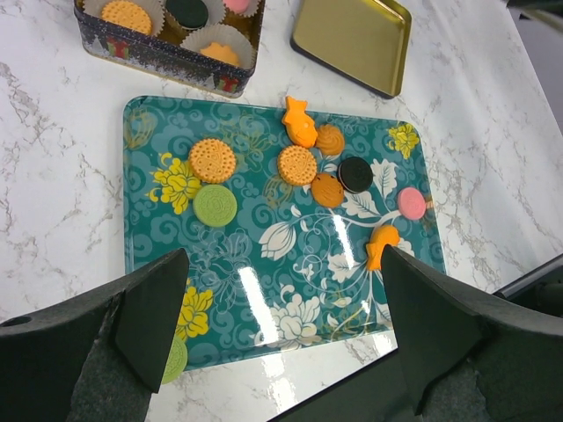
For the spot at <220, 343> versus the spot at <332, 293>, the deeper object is the spot at <332, 293>.
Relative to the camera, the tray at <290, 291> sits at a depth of 14.6 inches.
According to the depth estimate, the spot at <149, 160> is 13.5 inches from the camera.
